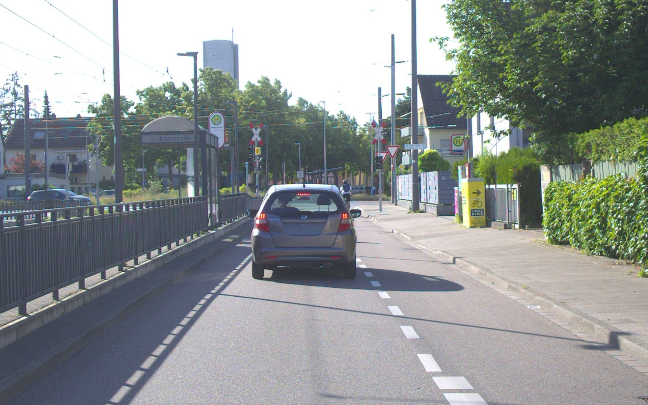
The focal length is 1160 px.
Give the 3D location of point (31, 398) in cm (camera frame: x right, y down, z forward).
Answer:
(-205, 140, 815)

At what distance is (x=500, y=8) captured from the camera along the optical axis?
2544 cm

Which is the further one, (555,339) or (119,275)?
(119,275)

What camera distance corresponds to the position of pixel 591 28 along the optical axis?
23.2 m

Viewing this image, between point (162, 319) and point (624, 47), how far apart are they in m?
14.3

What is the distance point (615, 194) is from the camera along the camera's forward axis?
19.6 meters

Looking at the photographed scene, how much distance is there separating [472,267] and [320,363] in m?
11.8

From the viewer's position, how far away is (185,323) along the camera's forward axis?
41.4 feet

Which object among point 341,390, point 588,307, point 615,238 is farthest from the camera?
point 615,238

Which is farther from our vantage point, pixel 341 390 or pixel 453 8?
pixel 453 8

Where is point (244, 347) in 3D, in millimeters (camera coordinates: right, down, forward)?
(-711, 1368, 10695)

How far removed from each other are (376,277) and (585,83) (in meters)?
8.36

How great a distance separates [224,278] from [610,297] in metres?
6.72

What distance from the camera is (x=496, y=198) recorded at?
35.9 m

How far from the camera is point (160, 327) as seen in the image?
40.1ft

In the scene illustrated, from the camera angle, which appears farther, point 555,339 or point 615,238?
point 615,238

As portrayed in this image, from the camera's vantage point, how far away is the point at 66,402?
8.11 m

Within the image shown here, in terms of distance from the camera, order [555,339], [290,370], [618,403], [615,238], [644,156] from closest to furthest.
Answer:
[618,403] < [290,370] < [555,339] < [644,156] < [615,238]

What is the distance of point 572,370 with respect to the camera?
31.1ft

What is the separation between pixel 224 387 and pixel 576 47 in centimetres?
1564

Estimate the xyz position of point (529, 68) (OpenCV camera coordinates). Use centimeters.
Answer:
(427, -266, 2376)

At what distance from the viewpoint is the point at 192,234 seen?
2442 centimetres

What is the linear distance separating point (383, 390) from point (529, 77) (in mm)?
17969
